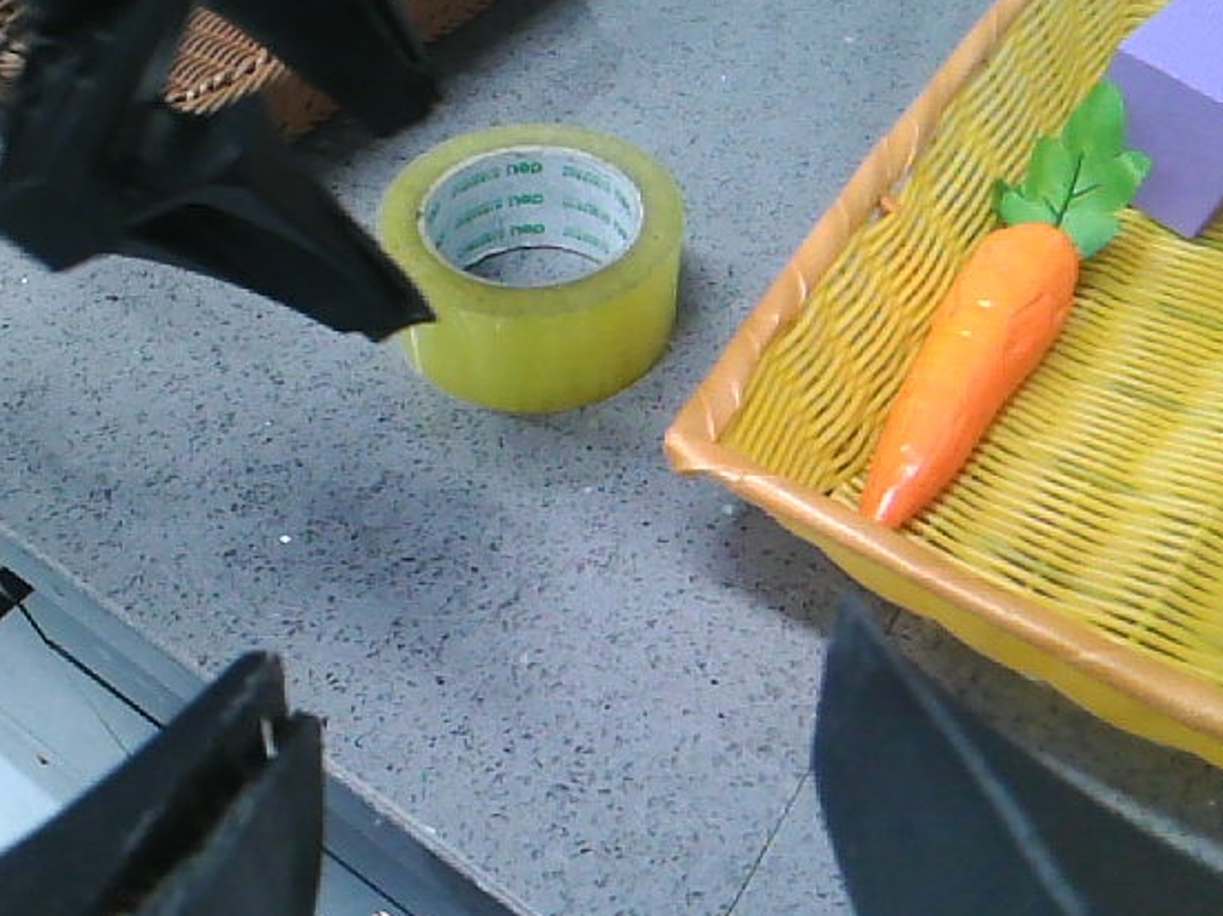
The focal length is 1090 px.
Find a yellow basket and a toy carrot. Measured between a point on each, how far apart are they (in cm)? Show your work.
Yellow basket: at (1086, 554), depth ~ 33.9 cm
Toy carrot: at (1001, 314), depth ~ 36.1 cm
Gap in the image plane ~ 7.8 cm
Depth gap = 36.1 - 33.9 = 2.2 cm
Total distance = sqrt(gap in the image plane**2 + depth gap**2) = sqrt(7.8**2 + 2.2**2) = 8.1 cm
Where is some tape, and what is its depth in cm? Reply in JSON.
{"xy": [512, 347], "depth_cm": 37.0}
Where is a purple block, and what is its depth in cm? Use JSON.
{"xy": [1184, 70], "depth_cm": 39.2}
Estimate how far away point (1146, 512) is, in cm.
34.8
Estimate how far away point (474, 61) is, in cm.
54.7
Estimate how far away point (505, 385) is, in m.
0.386
